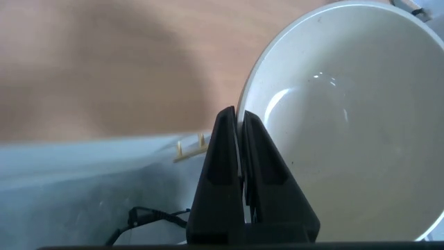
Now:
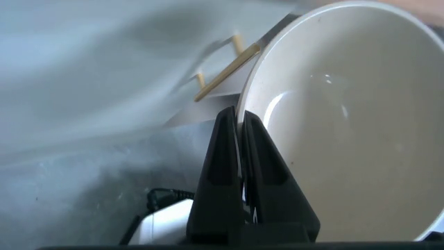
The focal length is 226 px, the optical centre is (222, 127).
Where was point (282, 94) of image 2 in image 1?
moved
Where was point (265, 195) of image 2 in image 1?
on the gripper
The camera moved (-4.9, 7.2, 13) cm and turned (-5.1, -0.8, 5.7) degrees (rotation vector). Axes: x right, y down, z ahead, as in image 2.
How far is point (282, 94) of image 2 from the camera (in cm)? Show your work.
In image 1: it moved, so can't triangulate
Depth by eye: about 15.1 cm
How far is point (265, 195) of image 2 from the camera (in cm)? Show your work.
In image 1: it moves with the camera, so can't triangulate
Depth by eye: about 7.3 cm
